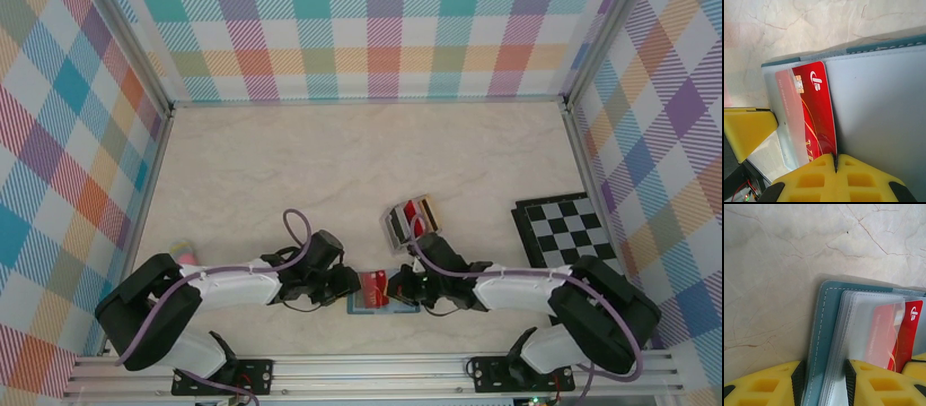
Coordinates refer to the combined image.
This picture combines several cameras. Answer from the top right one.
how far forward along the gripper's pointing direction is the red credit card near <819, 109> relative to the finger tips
0.7 in
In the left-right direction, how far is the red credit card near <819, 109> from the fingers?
left: 0.4 in
